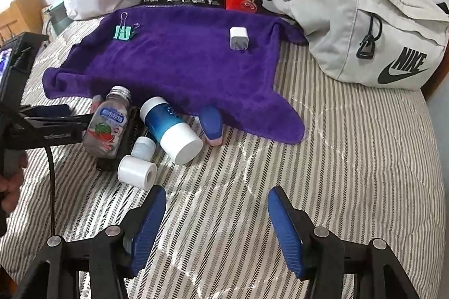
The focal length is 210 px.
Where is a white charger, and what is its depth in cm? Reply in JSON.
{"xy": [239, 37], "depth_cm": 29.1}
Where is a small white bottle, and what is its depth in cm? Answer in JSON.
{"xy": [143, 147], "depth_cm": 20.8}
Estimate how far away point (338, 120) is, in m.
0.246
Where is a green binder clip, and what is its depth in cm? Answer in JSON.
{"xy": [124, 30], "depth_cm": 32.8}
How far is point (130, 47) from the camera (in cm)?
32.3
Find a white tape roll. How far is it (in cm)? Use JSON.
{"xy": [138, 169], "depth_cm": 18.8}
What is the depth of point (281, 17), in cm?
34.6
